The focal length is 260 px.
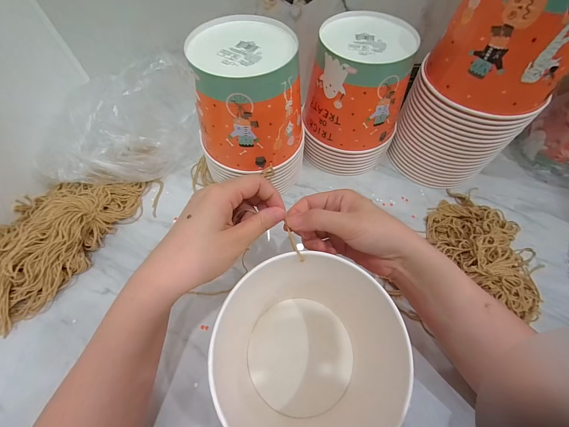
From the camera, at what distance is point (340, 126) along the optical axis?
394 mm

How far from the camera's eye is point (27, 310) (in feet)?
1.15

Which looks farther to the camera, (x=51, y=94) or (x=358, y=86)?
(x=51, y=94)

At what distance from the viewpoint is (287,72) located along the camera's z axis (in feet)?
0.97

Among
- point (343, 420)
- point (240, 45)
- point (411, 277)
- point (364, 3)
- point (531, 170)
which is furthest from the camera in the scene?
point (531, 170)

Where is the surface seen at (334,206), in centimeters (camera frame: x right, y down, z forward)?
(5.3, -0.7, 28.0)

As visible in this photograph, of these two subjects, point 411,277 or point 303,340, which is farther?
point 303,340

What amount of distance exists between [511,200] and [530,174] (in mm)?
76

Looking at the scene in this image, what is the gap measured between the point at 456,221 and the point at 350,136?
0.677 ft

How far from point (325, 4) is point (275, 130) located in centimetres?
23.9

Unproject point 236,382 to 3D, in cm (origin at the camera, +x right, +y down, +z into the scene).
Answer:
(-4.7, 16.3, 25.4)

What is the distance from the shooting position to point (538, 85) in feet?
0.99

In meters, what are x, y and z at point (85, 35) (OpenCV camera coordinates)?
(-0.327, -0.292, 0.434)

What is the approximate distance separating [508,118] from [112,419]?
1.735ft

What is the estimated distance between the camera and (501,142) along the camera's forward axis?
1.234ft

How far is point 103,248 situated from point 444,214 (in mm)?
532

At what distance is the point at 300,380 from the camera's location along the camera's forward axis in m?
0.31

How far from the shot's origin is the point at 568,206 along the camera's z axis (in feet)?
1.47

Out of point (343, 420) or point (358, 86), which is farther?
point (358, 86)

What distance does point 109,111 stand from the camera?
0.42 metres

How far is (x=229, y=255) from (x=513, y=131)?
412 millimetres

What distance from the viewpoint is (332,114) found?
15.17 inches

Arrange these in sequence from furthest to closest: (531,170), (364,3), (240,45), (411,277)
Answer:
(531,170) > (364,3) > (240,45) > (411,277)
